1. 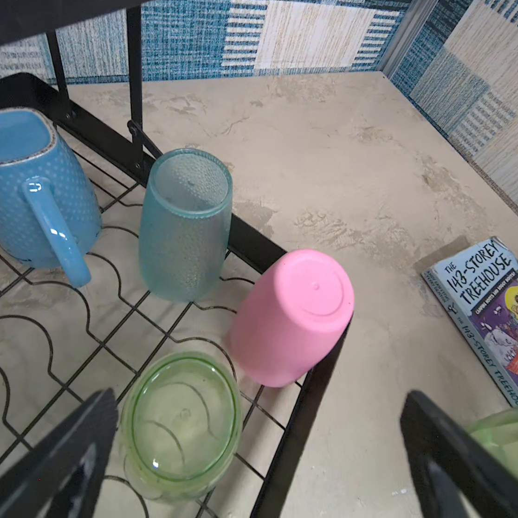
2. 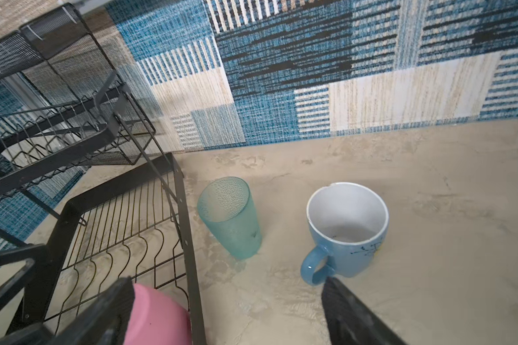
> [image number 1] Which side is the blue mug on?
left
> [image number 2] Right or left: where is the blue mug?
right
